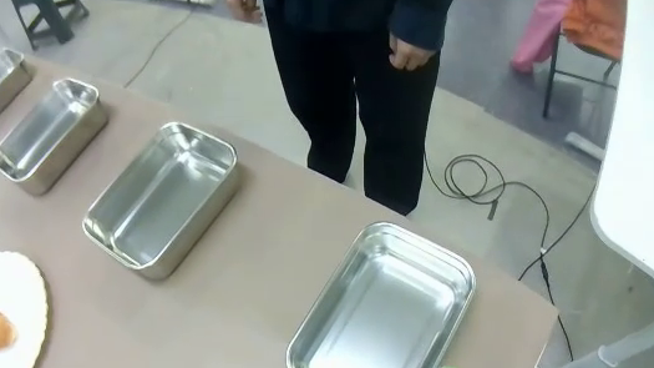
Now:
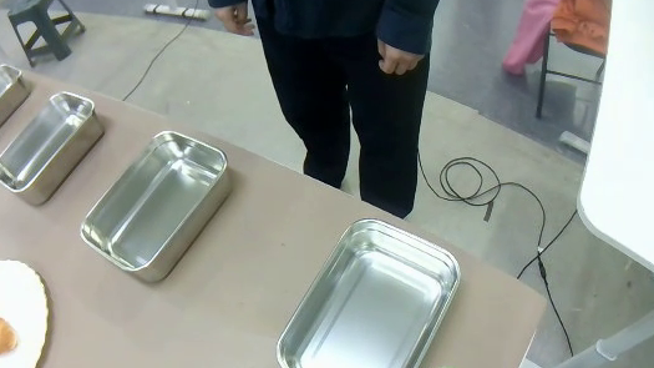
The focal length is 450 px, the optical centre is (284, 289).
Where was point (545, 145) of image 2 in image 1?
[550, 145]
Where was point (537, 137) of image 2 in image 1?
[543, 137]
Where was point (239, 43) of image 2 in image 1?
[246, 30]
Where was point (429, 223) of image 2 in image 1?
[431, 221]
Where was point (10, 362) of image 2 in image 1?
[8, 358]
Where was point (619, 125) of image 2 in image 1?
[634, 133]
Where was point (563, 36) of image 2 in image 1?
[573, 37]
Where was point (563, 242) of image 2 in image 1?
[566, 244]
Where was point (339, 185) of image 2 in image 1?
[343, 180]
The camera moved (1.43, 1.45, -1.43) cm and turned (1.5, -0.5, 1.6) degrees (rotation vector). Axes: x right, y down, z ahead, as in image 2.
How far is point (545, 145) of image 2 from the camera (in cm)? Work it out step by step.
In image 1: (550, 145)
Lens distortion: too large to triangulate
Depth by eye: about 152.0 cm
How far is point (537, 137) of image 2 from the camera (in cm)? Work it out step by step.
In image 1: (543, 137)
Lens distortion: too large to triangulate
Depth by eye: about 154.0 cm
